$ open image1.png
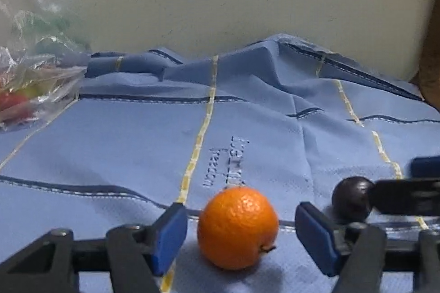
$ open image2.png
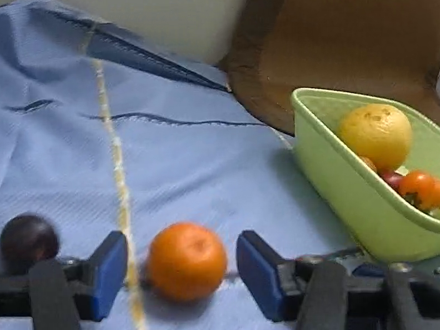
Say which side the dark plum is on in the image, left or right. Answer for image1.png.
right
